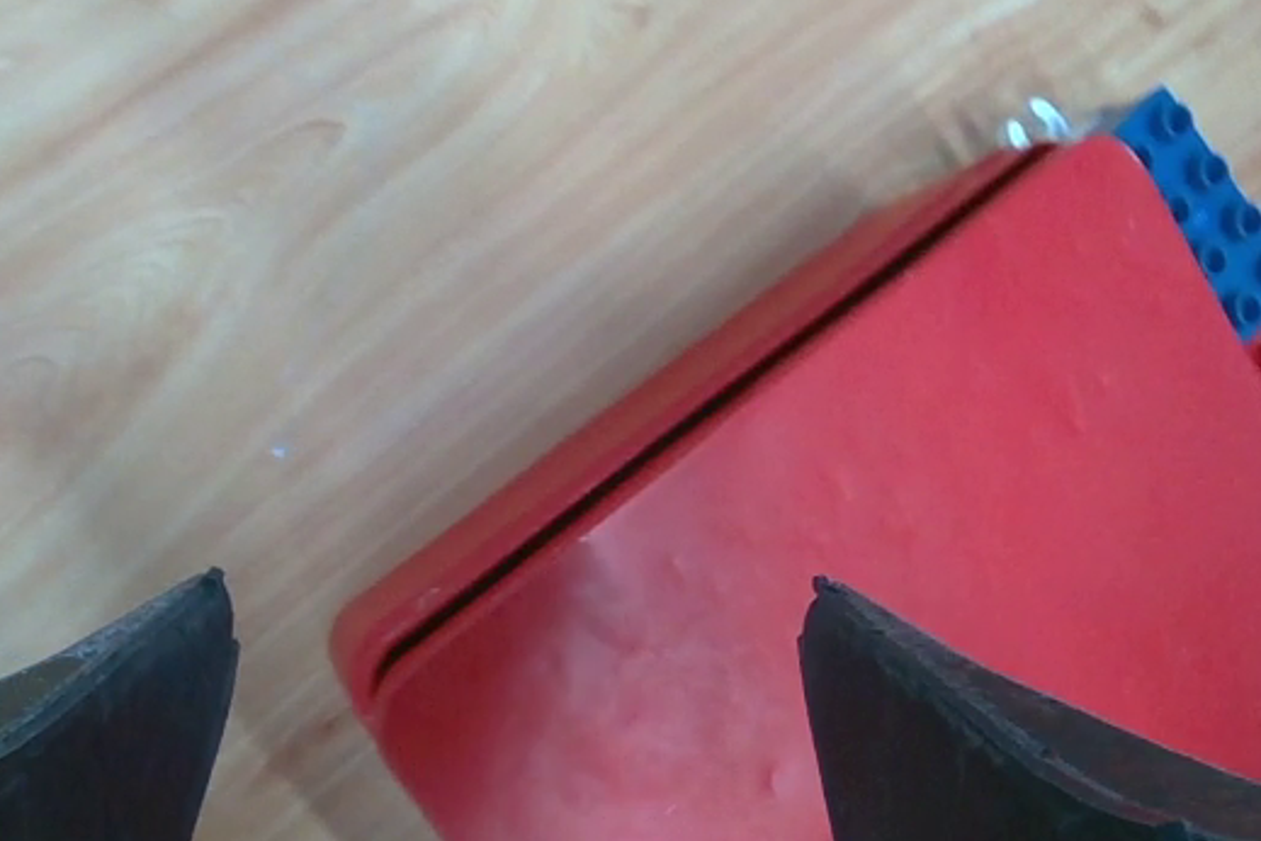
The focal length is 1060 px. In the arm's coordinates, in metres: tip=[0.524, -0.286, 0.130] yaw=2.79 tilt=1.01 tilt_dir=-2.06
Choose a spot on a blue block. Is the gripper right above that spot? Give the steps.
Blue block: pixel (1247, 266)
Spot straight below the gripper: (462, 596)
Gap right in the image ≈ 0.203 m
Gap up in the image ≈ 0.085 m
Image right, in the arm's axes = (cos(yaw), sin(yaw)) = (cos(2.79), sin(2.79)) = (-0.939, 0.344)
Image up, in the arm's axes = (-sin(yaw), cos(yaw)) = (-0.344, -0.939)
Move = gap right × image right + gap up × image up = 0.203 × (-0.939, 0.344) + 0.085 × (-0.344, -0.939) = (-0.220, -0.010) m
Goal = tip + move = (0.524, -0.286) + (-0.220, -0.010) = (0.304, -0.296) m
Length of the move = √((-0.220)² + (-0.010)²) = 0.220 m
Lined up (within 0.02 m)? 0.220 ≥ 0.02, so no
